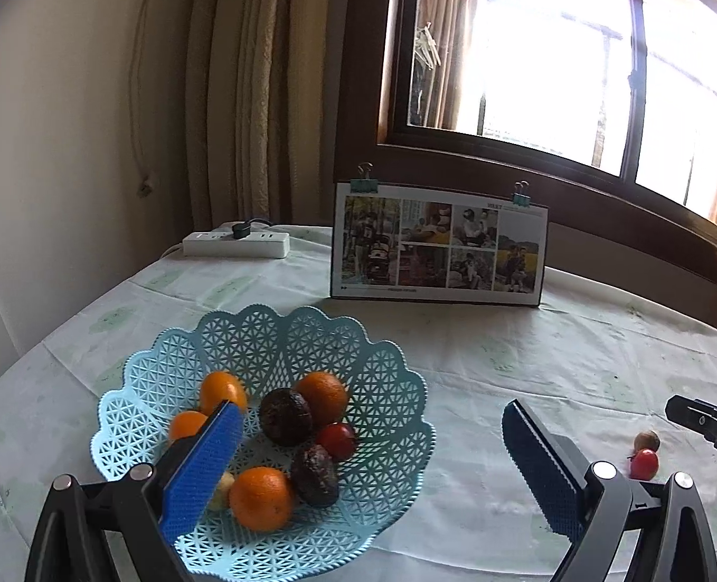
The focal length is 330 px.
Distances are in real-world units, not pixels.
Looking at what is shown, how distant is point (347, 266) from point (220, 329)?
0.603 feet

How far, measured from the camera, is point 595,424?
0.22 metres

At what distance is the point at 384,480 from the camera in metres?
0.16

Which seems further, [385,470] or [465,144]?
[465,144]

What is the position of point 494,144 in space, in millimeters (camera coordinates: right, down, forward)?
(370, -413, 778)

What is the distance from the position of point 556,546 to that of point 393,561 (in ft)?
0.36

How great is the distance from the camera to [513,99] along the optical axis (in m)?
0.78

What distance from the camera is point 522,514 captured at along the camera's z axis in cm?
15.8

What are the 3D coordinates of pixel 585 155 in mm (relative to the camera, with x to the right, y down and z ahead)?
(675, -424, 738)

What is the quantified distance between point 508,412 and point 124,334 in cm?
38.2

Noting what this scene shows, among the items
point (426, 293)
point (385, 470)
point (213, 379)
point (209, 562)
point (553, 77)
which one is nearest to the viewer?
point (209, 562)

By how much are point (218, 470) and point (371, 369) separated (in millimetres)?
163

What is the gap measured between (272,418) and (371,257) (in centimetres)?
24.7

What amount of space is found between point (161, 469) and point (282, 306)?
0.32 metres

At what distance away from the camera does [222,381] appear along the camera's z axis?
0.21 meters

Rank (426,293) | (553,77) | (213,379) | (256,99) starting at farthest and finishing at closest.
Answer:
(553,77) → (256,99) → (426,293) → (213,379)

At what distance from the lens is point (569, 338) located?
0.35 metres

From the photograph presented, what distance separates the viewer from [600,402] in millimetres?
248

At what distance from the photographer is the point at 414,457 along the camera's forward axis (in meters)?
0.16

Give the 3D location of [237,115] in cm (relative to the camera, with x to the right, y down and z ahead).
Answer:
(-29.9, -43.6, 67.6)

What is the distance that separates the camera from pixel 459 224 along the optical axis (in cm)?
39.1

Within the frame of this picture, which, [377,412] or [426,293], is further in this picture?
[426,293]

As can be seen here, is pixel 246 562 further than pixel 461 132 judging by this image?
No
